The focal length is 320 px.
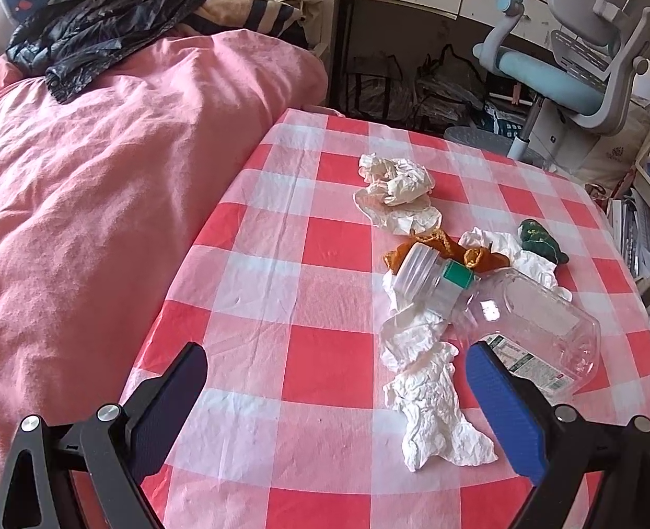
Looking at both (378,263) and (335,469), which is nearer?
(335,469)

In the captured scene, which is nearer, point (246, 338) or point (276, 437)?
point (276, 437)

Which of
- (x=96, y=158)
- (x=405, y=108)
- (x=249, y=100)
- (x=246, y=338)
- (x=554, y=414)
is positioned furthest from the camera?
(x=405, y=108)

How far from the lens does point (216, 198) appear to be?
0.931ft

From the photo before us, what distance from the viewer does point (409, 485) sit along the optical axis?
0.489 ft

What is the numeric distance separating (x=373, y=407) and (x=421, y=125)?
4.516 ft

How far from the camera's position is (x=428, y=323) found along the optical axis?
21.1cm

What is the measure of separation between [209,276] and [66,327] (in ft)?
0.371

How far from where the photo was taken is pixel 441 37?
1.191 m

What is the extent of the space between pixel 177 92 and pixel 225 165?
0.495 feet

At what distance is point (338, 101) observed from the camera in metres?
1.252

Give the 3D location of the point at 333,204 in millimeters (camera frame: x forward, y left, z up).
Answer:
(294, -7, 55)

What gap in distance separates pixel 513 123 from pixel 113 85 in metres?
1.447

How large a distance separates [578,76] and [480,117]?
0.838 metres

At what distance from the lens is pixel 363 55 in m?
1.339

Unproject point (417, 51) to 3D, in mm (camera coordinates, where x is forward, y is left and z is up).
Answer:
(1266, -441, 1030)

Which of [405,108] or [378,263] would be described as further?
[405,108]

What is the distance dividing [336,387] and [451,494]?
0.330 ft

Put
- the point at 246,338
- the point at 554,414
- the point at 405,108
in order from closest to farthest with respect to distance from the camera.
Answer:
1. the point at 554,414
2. the point at 246,338
3. the point at 405,108

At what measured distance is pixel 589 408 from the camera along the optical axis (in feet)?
0.573

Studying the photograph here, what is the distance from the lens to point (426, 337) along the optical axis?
20.2cm

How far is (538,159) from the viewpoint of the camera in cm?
83.1

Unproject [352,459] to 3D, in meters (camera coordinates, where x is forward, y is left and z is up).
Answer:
(0.158, -0.015, -0.111)
